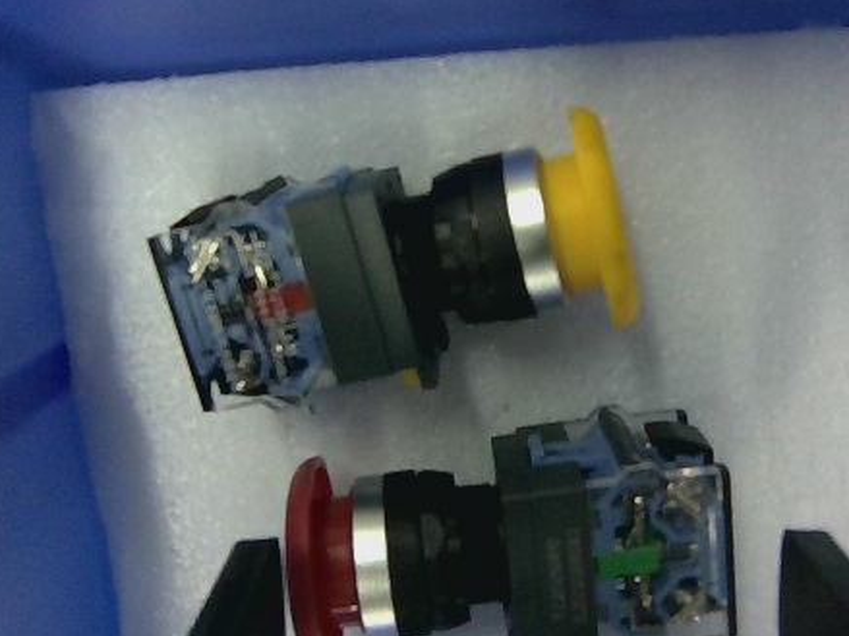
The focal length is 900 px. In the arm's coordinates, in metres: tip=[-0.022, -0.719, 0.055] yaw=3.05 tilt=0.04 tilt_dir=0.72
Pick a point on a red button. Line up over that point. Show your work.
Red button: at (509, 569)
Going straight down, the gripper lands at: (525, 564)
Offset right in the picture ≈ -0.003 m
Offset up in the picture ≈ 0.001 m
Picture right, in the arm's axes = (cos(yaw), sin(yaw)) = (cos(3.05), sin(3.05)) = (-0.996, 0.091)
Picture up, in the arm's axes = (-sin(yaw), cos(yaw)) = (-0.091, -0.996)
Move = offset right × picture right + offset up × picture up = -0.003 × (-0.996, 0.091) + 0.001 × (-0.091, -0.996) = (0.003, -0.001) m
Target = tip + move = (-0.022, -0.719) + (0.003, -0.001) = (-0.019, -0.720) m
Distance to move = √(0.003² + (-0.001)²) = 0.003 m
Lined up before moving (within 0.02 m)? 0.003 < 0.02, so yes
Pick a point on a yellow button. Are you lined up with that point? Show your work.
Yellow button: at (395, 279)
Going straight down, the gripper lands at: (525, 564)
Offset right in the picture ≈ -0.021 m
Offset up in the picture ≈ 0.053 m
Picture right, in the arm's axes = (cos(yaw), sin(yaw)) = (cos(3.05), sin(3.05)) = (-0.996, 0.091)
Picture up, in the arm's axes = (-sin(yaw), cos(yaw)) = (-0.091, -0.996)
Move = offset right × picture right + offset up × picture up = -0.021 × (-0.996, 0.091) + 0.053 × (-0.091, -0.996) = (0.016, -0.055) m
Target = tip + move = (-0.022, -0.719) + (0.016, -0.055) = (-0.006, -0.774) m
Distance to move = √(0.016² + (-0.055)²) = 0.057 m
Lined up (within 0.02 m)? 0.057 ≥ 0.02, so no
